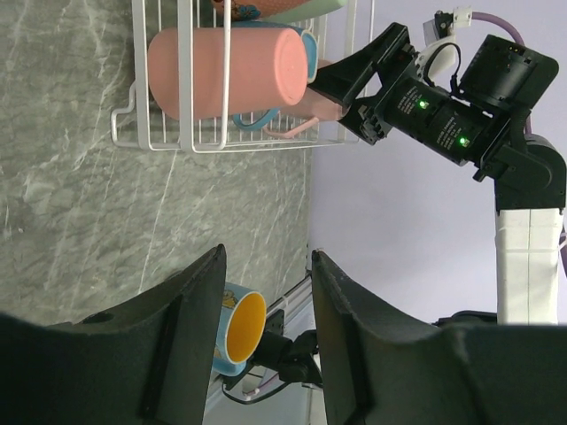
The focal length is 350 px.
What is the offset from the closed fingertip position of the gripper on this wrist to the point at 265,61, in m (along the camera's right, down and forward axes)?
(-0.007, -0.136, 0.118)

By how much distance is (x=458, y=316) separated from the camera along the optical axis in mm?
487

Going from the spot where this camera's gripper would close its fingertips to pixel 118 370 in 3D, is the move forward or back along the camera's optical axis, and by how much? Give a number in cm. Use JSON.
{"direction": "back", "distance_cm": 9.5}

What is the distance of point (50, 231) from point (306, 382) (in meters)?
0.445

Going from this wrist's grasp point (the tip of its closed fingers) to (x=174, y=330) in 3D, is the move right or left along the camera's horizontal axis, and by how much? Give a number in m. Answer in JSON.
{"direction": "left", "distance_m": 0.019}

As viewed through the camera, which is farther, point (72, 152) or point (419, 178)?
point (419, 178)

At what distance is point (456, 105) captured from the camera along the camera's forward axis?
0.353 metres

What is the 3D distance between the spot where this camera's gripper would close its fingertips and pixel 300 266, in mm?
674

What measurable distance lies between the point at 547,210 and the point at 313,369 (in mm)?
406

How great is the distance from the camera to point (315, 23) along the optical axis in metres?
0.630

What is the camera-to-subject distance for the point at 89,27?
1.008ft

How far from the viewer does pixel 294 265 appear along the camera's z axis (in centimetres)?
78.0

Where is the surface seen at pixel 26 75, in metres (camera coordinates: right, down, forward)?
(-0.202, -0.109, 0.270)

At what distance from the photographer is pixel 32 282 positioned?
296 mm

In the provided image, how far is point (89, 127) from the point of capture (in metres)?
0.320

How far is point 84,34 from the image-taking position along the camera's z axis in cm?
30.4

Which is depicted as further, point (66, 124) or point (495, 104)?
point (495, 104)

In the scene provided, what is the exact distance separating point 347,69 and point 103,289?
0.354 m

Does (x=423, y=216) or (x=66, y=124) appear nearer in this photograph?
(x=66, y=124)

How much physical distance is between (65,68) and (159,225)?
186 mm

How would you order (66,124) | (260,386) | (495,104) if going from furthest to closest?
(260,386) > (495,104) > (66,124)

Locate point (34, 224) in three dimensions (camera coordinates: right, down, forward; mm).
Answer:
(-210, 8, 290)

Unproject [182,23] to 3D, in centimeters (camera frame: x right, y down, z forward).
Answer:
(-7.8, -15.1, 27.1)

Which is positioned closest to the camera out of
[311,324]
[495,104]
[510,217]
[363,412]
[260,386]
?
[363,412]

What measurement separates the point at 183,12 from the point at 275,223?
0.446 meters

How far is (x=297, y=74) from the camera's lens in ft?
0.970
